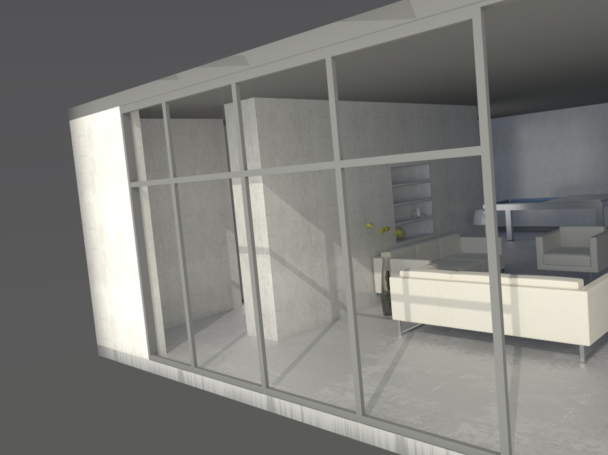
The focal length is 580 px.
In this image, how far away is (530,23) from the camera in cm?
357

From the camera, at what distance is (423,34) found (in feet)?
11.8

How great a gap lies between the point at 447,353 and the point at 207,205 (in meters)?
3.63

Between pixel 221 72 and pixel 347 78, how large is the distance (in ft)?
4.03

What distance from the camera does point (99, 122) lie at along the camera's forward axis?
583 cm

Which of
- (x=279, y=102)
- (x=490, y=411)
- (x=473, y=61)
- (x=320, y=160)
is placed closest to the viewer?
(x=490, y=411)

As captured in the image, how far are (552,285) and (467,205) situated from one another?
421 centimetres

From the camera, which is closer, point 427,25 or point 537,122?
point 427,25

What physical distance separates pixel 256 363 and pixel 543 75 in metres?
4.19

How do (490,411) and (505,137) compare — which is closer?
(490,411)

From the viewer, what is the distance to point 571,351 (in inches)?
193

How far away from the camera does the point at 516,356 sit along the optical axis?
16.1ft

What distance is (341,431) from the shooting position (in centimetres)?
404

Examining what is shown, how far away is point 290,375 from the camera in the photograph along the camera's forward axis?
496cm

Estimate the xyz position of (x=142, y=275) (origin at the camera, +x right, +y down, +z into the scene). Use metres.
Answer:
(-1.59, 0.47, 5.68)

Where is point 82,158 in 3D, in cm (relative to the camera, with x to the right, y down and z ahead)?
(-237, -74, 619)

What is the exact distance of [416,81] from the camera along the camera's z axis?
5656 millimetres

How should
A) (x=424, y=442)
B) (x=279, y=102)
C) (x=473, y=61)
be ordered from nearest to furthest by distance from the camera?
(x=424, y=442), (x=473, y=61), (x=279, y=102)

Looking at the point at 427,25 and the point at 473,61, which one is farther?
the point at 473,61

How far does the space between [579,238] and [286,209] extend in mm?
4227

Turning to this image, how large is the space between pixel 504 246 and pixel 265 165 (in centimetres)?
649

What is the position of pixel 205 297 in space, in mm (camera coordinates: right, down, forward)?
(-1248, 888, 7342)

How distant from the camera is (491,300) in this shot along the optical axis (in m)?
3.13
